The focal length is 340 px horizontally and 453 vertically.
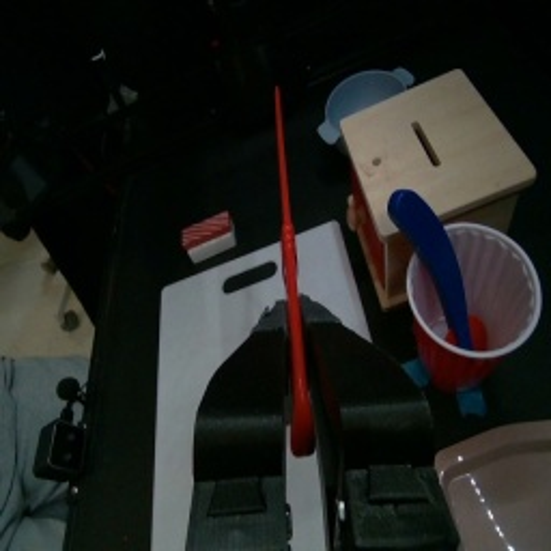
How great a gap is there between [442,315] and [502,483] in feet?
0.404

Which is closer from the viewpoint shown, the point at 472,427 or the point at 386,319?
the point at 472,427

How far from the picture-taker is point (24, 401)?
0.623 m

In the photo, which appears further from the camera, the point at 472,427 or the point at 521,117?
the point at 521,117

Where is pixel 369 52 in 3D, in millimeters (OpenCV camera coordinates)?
(171, -309, 625)

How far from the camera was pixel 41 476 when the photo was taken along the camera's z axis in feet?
1.233

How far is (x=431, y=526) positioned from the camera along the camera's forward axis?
65 mm

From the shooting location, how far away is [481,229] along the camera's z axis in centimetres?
29.4

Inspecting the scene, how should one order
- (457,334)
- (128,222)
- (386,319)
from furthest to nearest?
(128,222), (386,319), (457,334)

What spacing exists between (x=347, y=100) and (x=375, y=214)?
0.875 ft

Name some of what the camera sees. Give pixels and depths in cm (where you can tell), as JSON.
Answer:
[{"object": "reddish block", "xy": [207, 233], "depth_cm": 48.8}, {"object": "red knife", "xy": [287, 259]}, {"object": "red cup", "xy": [468, 302], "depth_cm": 33.5}, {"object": "wooden box", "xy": [442, 151], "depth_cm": 34.4}, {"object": "grey bowl", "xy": [364, 97], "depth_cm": 53.7}]

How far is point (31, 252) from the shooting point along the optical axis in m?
1.735

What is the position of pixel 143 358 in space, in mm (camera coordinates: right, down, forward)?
(-180, 85, 454)

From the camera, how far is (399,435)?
71mm

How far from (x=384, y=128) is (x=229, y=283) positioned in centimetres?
24.9

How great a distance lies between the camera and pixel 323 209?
492 millimetres

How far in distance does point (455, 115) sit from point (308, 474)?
1.058 ft

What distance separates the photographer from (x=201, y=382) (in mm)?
414
